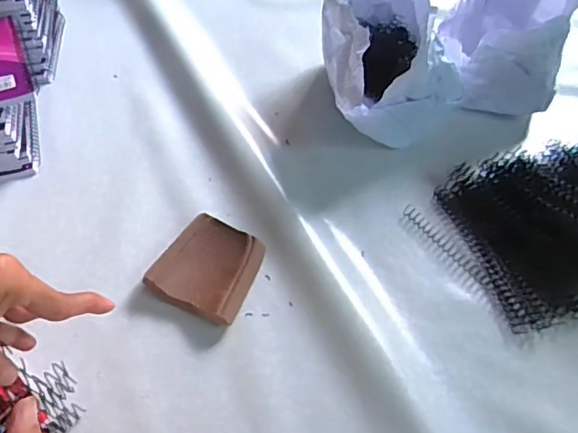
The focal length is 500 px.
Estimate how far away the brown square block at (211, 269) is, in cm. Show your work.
Endpoints: (157, 258), (244, 302)
True size ≈ 9.0 cm
Size in the image = sqrt((244 - 157)^2 + (302 - 258)^2) = 97 px
Distance from the camera = focal length * true size / size in the image = 500 * 9.0 / 97 = 46.4 cm
